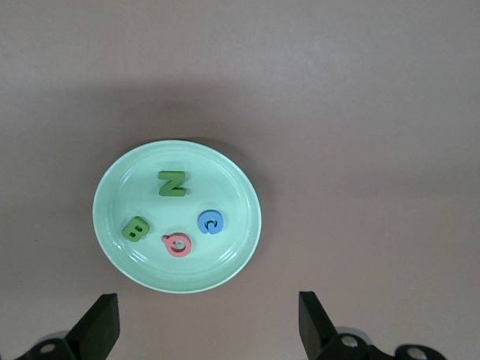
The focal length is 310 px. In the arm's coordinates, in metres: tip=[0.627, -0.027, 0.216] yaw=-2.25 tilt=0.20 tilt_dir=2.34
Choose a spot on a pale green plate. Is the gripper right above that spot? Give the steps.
Pale green plate: at (217, 185)
Spot straight below the gripper: (222, 180)
Error right in the picture ≈ -0.006 m
Error up in the picture ≈ -0.006 m
Picture right, in the arm's axes = (cos(yaw), sin(yaw)) = (cos(-2.25), sin(-2.25)) = (-0.628, -0.778)
Picture up, in the arm's axes = (-sin(yaw), cos(yaw)) = (0.778, -0.628)
Move = error right · picture right + error up · picture up = -0.006 · (-0.628, -0.778) + (-0.006) · (0.778, -0.628) = (-0.001, 0.008) m
New position = tip + move = (0.627, -0.027) + (-0.001, 0.008) = (0.626, -0.019) m
Length of the move = √((-0.001)² + 0.008²) = 0.008 m
Lined up (within 0.02 m)? 0.008 < 0.02, so yes
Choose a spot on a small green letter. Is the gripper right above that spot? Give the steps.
Small green letter: at (169, 189)
Spot straight below the gripper: (222, 180)
Error right in the picture ≈ -0.062 m
Error up in the picture ≈ -0.009 m
Picture right, in the arm's axes = (cos(yaw), sin(yaw)) = (cos(-2.25), sin(-2.25)) = (-0.628, -0.778)
Picture up, in the arm's axes = (-sin(yaw), cos(yaw)) = (0.778, -0.628)
Move = error right · picture right + error up · picture up = -0.062 · (-0.628, -0.778) + (-0.009) · (0.778, -0.628) = (0.032, 0.054) m
New position = tip + move = (0.627, -0.027) + (0.032, 0.054) = (0.659, 0.027) m
Length of the move = √(0.032² + 0.054²) = 0.063 m
Lined up (within 0.02 m)? 0.063 ≥ 0.02, so no
